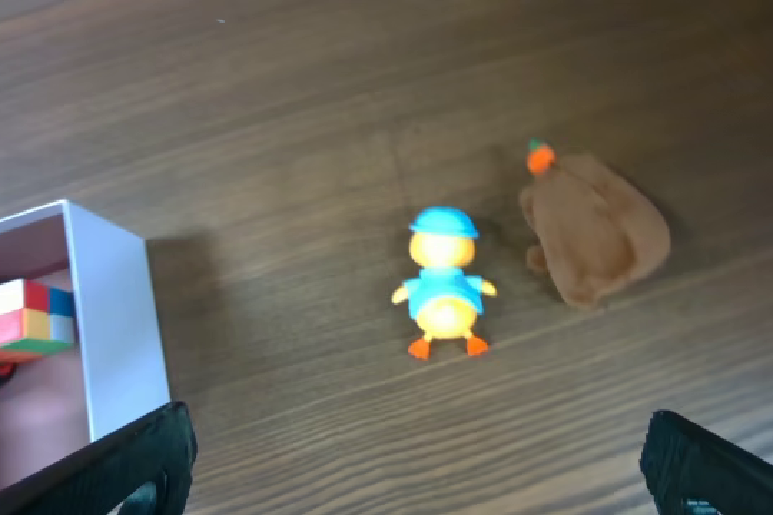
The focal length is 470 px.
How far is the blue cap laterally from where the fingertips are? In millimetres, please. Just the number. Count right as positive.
+10

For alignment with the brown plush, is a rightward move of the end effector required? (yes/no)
yes

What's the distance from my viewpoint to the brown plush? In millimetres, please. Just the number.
315

